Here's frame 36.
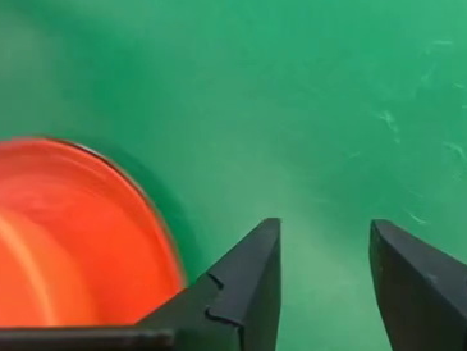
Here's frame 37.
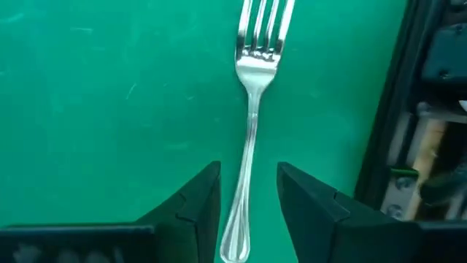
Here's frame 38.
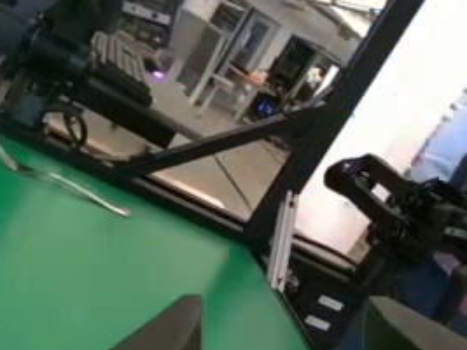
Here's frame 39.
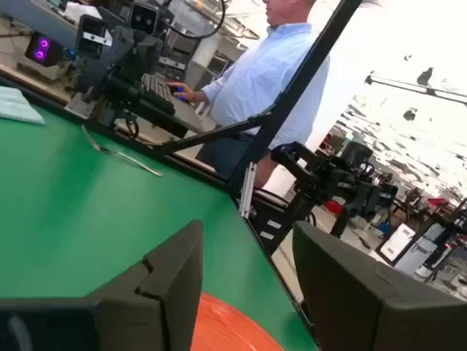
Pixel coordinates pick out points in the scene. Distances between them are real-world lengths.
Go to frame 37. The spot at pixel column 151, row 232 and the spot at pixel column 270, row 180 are 129 mm apart.
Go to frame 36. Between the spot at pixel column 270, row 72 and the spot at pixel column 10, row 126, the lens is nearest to the spot at pixel column 270, row 72.
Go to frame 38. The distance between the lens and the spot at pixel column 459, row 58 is 3403 mm.
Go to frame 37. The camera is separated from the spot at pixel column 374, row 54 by 145 mm.
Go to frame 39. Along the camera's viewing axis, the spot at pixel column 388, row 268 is 72 mm out.
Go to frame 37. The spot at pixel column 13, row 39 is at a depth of 126 mm.
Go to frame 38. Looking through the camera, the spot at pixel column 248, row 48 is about 4242 mm away.
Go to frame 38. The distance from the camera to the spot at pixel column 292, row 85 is 4332 mm.
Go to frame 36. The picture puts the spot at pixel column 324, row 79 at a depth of 289 mm.
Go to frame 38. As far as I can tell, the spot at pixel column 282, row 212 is 750 mm from the camera.
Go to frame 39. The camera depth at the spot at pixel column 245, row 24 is 3984 mm.
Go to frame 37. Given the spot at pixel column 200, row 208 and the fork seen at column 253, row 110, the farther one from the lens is the fork seen at column 253, row 110.
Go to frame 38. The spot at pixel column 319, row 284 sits 998 mm from the camera.
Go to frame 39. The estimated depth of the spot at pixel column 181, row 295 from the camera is 71 mm.
